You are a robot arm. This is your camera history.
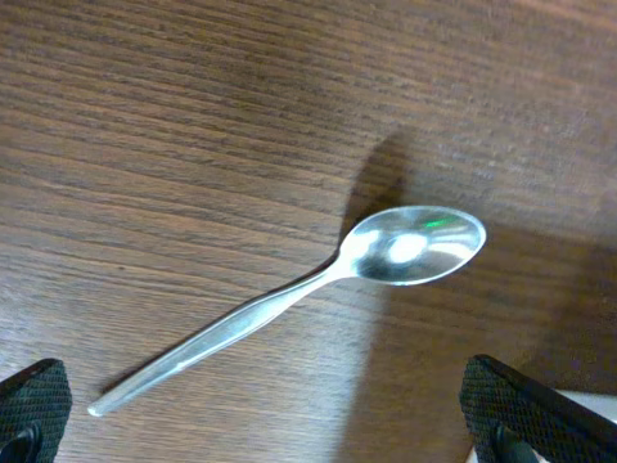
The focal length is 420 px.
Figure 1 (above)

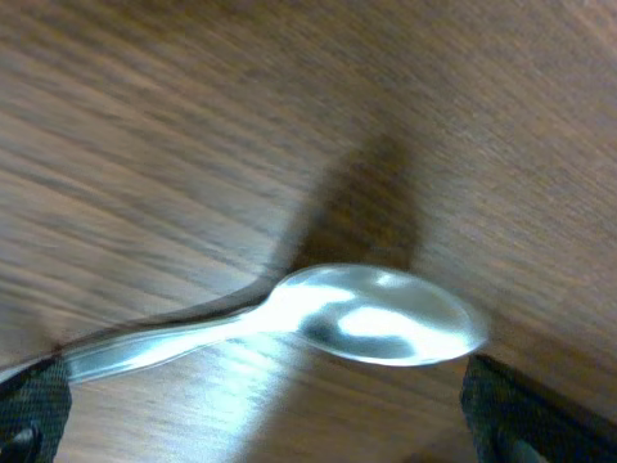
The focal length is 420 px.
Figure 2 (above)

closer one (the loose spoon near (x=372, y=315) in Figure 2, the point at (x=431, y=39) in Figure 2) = point at (x=431, y=39) in Figure 2
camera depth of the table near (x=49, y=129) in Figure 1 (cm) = 10.8
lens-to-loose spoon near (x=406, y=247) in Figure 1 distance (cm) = 12.5
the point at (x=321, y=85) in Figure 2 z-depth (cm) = 7.9
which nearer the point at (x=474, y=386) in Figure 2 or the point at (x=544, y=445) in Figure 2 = point at (x=544, y=445) in Figure 2
